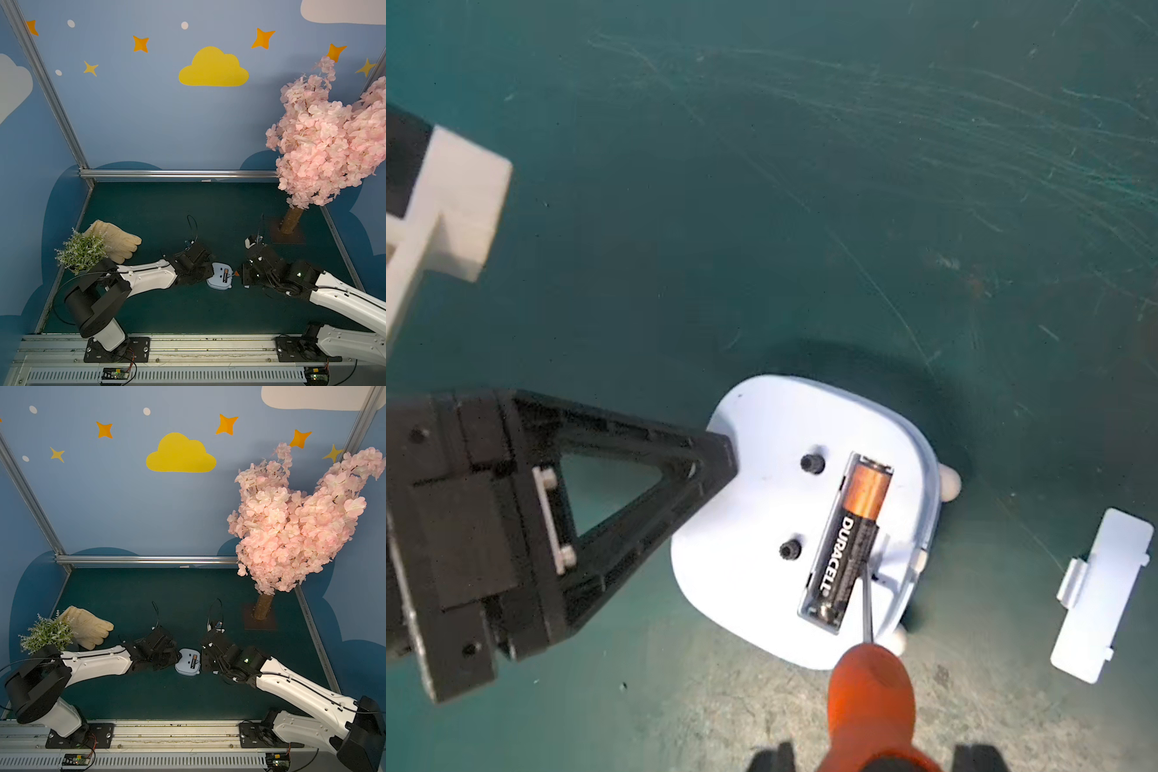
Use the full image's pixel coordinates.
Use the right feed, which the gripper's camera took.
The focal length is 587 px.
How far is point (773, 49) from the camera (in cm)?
27.3
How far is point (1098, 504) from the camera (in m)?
0.216
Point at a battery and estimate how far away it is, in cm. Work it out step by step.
Location: (846, 541)
Opposite edges: (821, 624), (876, 461)
Span in pixels = √((876 - 821)² + (624 - 461)²) = 172 px
Real span ≈ 5.6 cm
Depth = focal length × real span / span in pixels = 587 × 5.6 / 172 = 19.1 cm
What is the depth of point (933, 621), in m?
0.229
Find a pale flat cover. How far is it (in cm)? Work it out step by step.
Location: (1102, 595)
Opposite edges: (1066, 673), (1127, 513)
Span in pixels = √((1127 - 1066)² + (673 - 513)²) = 171 px
Real span ≈ 5.8 cm
Depth = focal length × real span / span in pixels = 587 × 5.8 / 171 = 19.9 cm
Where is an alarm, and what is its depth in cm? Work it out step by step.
Location: (769, 525)
Opposite edges: (757, 646), (858, 394)
Span in pixels = √((858 - 757)² + (646 - 394)²) = 271 px
Real span ≈ 9.1 cm
Depth = focal length × real span / span in pixels = 587 × 9.1 / 271 = 19.7 cm
